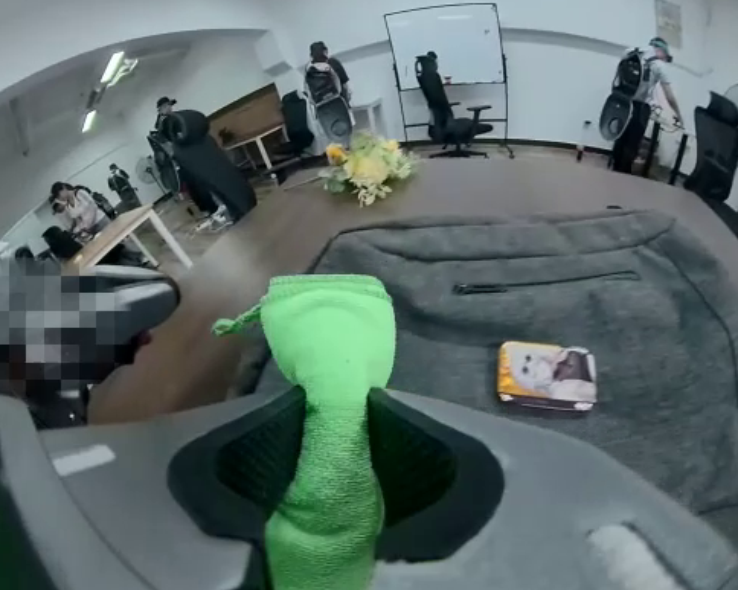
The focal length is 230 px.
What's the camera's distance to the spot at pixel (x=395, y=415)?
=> 79 millimeters from the camera.
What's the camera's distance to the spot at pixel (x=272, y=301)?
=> 110 millimeters from the camera.
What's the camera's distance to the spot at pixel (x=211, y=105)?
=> 2763 millimeters from the camera.
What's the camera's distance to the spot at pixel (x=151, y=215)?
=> 1217 millimeters from the camera.
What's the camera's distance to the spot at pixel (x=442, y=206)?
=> 362 millimeters from the camera.
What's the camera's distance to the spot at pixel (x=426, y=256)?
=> 214 millimeters from the camera.
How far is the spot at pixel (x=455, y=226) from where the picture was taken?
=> Depth: 226 millimeters.
